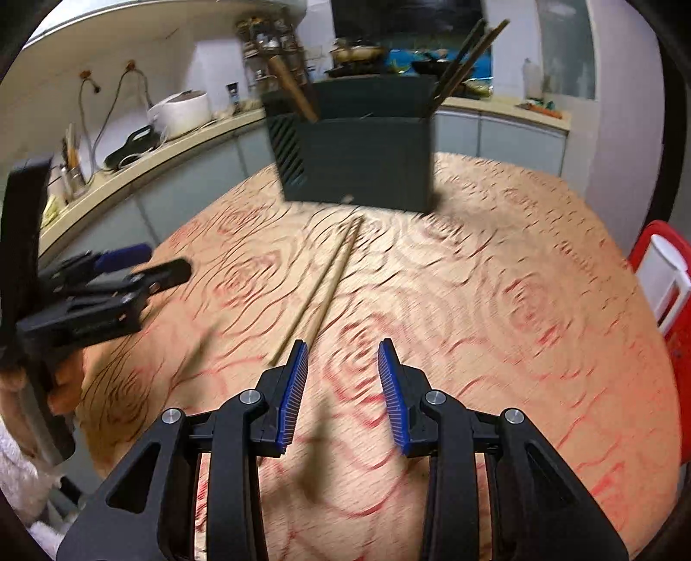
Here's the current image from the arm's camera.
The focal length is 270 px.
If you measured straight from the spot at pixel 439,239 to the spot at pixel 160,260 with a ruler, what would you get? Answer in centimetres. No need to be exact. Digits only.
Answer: 35
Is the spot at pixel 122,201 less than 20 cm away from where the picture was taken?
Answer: No
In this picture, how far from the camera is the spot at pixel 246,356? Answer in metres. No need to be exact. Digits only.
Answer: 0.18
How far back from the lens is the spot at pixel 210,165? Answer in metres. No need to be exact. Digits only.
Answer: 0.74
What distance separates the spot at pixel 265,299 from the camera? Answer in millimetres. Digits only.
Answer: 219
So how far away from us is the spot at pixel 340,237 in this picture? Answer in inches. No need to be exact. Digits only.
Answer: 11
